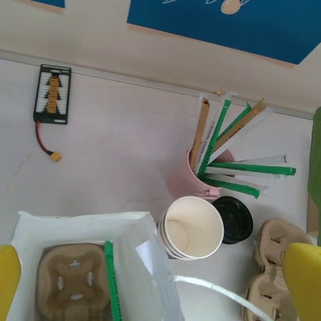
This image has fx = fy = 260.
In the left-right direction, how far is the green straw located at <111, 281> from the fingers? My estimate is 53 millimetres to the left.
